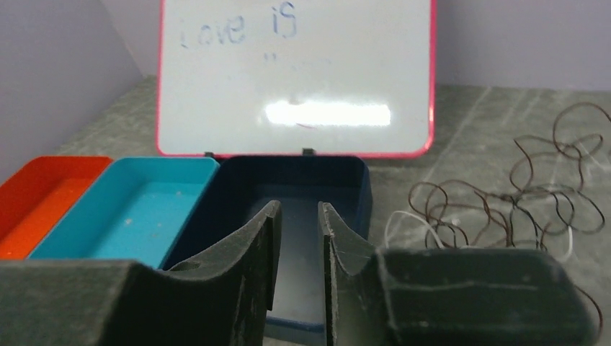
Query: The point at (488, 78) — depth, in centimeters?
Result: 46.1 cm or so.
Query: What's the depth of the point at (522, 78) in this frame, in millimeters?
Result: Roughly 440 mm.
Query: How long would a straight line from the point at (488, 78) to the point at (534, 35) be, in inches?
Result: roughly 3.0 in
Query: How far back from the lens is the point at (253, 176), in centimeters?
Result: 41.5 cm, roughly.
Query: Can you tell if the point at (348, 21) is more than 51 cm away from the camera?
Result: No
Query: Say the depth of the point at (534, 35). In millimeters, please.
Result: Estimated at 399 mm.
